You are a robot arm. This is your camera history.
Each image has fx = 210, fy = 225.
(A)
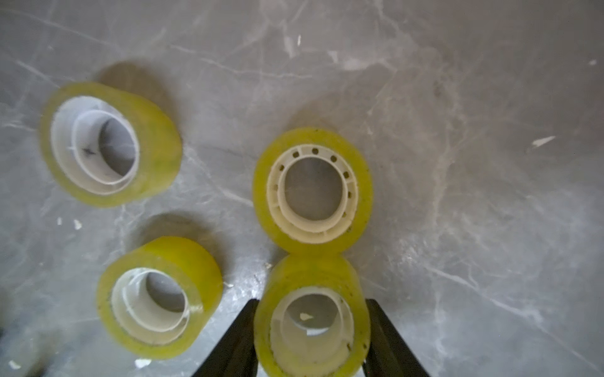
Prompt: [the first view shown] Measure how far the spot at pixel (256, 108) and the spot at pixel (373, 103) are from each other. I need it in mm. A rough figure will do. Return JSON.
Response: {"value_mm": 51}

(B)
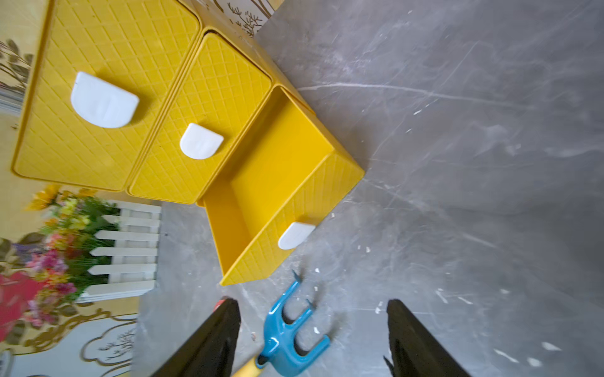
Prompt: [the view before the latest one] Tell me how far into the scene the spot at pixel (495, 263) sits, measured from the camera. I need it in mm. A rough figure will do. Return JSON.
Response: {"value_mm": 98}

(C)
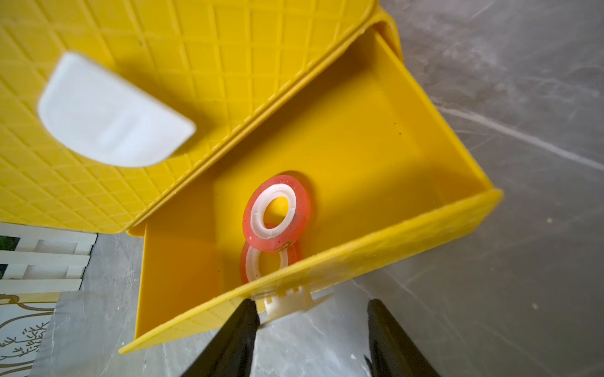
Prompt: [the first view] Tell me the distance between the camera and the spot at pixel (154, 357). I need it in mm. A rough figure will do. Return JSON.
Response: {"value_mm": 96}

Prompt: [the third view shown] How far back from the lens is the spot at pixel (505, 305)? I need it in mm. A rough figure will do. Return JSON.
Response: {"value_mm": 91}

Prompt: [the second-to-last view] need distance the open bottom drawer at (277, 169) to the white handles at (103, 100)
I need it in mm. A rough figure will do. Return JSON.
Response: {"value_mm": 187}

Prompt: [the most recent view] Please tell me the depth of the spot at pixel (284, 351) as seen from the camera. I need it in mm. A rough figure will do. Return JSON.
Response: {"value_mm": 136}

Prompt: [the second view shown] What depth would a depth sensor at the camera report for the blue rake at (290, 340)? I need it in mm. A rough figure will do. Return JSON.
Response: {"value_mm": 231}

